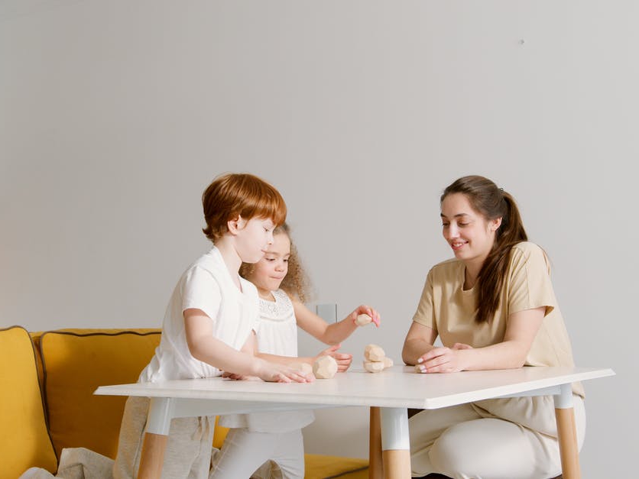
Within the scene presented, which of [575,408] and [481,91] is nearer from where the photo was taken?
[575,408]

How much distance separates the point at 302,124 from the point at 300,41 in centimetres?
38

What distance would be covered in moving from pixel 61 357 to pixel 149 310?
64.1 inches

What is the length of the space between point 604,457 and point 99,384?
175cm

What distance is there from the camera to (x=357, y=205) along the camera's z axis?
3.50m

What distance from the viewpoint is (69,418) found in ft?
7.72

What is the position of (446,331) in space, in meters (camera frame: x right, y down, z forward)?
(0.35, 0.25, 2.32)

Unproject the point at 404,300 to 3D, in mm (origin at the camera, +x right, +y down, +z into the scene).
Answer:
(340, 245, 3350)

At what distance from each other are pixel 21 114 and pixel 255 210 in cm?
325

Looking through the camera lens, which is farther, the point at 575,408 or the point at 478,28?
the point at 478,28

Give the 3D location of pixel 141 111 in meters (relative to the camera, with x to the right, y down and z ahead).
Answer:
(-0.91, -0.65, 4.20)

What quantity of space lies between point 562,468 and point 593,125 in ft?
4.92

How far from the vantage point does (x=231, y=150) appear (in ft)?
12.7

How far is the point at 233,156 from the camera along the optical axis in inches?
152

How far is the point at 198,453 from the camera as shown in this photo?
1.84 m

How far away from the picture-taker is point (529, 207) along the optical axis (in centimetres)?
312

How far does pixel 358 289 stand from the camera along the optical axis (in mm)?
3468

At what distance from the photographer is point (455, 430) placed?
2070mm

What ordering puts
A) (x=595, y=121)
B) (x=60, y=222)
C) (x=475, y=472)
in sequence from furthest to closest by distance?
1. (x=60, y=222)
2. (x=595, y=121)
3. (x=475, y=472)

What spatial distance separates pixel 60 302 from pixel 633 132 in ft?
9.78

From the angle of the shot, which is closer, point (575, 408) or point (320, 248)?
point (575, 408)

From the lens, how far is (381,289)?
3.41 metres

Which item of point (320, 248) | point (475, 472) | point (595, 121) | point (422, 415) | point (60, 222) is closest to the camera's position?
point (475, 472)
